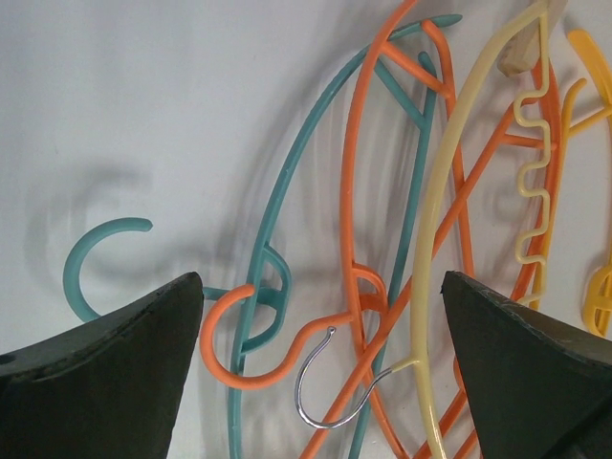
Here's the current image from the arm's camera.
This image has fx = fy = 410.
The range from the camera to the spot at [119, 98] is 0.215 metres.
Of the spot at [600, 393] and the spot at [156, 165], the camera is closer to the spot at [600, 393].
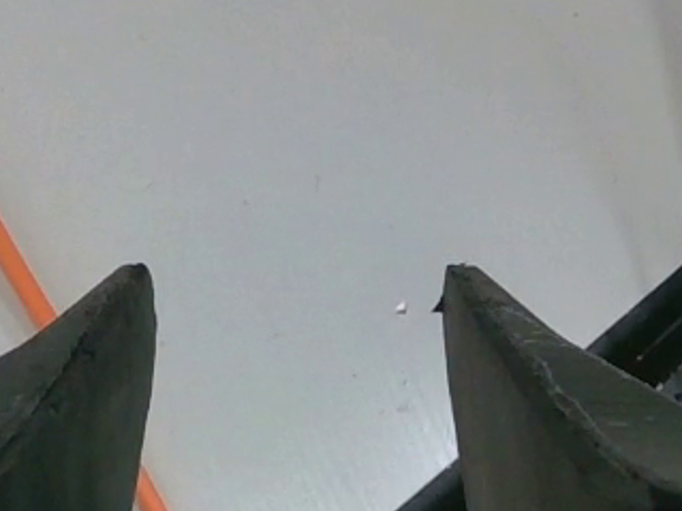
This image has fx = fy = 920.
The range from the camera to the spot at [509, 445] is 0.100 metres.
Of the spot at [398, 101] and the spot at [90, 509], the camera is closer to the spot at [90, 509].
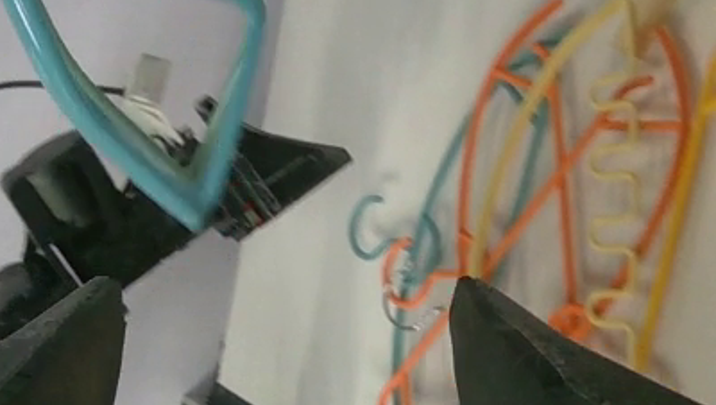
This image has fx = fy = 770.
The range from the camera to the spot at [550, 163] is 0.581 metres.
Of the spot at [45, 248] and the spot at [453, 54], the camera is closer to the spot at [45, 248].
